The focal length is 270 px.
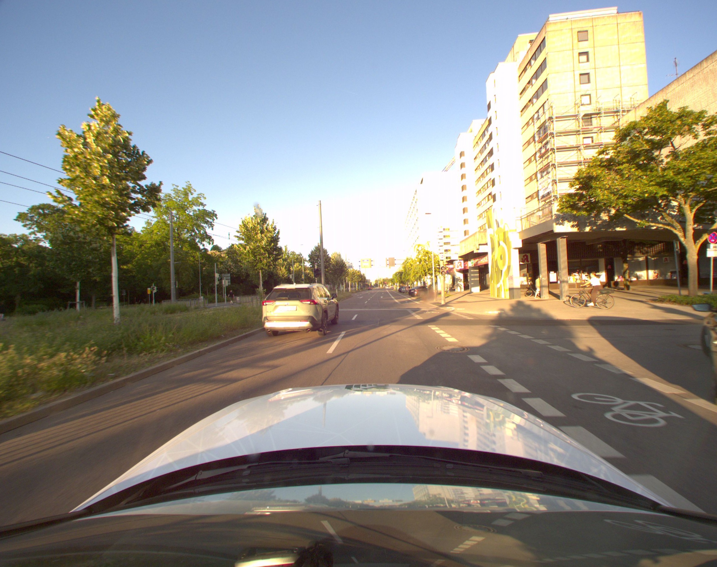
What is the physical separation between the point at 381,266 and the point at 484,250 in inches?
1135

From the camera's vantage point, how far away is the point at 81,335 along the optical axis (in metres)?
5.15

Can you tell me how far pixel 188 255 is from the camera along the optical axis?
43.8 metres

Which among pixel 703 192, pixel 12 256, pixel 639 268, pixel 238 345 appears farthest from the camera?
pixel 12 256

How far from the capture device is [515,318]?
11.8 meters

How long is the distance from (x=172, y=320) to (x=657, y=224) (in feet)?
70.0

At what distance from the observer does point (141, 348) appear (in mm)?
6119

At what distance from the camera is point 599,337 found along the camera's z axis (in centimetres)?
687

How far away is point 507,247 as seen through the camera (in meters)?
22.3

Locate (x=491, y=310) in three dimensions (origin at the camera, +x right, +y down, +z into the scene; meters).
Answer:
(7.24, 1.59, 15.21)

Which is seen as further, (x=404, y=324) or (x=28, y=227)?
(x=28, y=227)

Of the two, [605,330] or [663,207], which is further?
[663,207]

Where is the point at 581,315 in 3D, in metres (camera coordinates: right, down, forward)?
(9.47, 1.44, 11.64)

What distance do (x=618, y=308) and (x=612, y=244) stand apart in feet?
50.8

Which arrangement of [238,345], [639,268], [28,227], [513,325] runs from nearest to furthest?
1. [238,345]
2. [513,325]
3. [639,268]
4. [28,227]

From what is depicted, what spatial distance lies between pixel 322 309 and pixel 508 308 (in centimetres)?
1198

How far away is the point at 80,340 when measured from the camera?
216 inches

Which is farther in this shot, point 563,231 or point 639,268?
point 639,268

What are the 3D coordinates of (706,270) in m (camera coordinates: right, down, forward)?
(30.20, -1.00, 23.66)

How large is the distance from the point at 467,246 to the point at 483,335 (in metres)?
26.0

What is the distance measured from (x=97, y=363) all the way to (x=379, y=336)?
19.5 ft

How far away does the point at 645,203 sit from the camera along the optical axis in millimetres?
14531

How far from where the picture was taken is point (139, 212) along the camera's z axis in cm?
768
